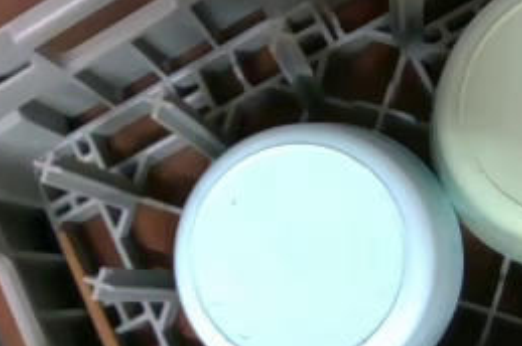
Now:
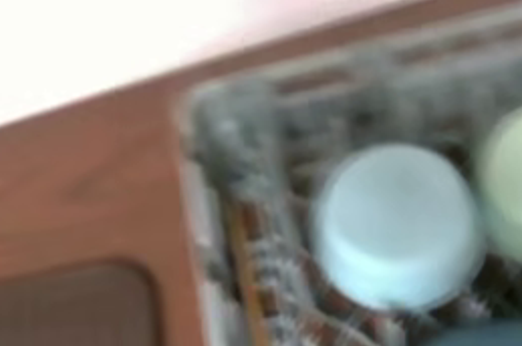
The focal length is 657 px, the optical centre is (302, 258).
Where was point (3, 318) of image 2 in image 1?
out of view
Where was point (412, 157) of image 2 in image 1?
[300, 159]
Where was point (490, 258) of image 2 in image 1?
[480, 242]
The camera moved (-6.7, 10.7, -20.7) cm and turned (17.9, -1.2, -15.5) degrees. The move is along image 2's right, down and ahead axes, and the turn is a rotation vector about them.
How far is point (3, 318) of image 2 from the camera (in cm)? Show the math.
Same point in image 1: out of view, so can't triangulate
Depth by eye ≈ 54.5 cm
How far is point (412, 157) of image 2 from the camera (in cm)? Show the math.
Same point in image 1: (300, 159)
Lens distortion: small
Without the rotation = (300, 159) rotated by (-17.9, 1.2, 15.5) degrees = (312, 368)
Shift in y = 368 - 157 = 211 px
Pixels from centre = 368 - 258 = 110 px
Depth = (focal length × move down - pixels from centre × move ahead) / shift = (657 × 10.7 - 110 × (-20.7)) / 211 = (7029.9 - (-2277)) / 211 = 9306.9 / 211 = 44.1 cm
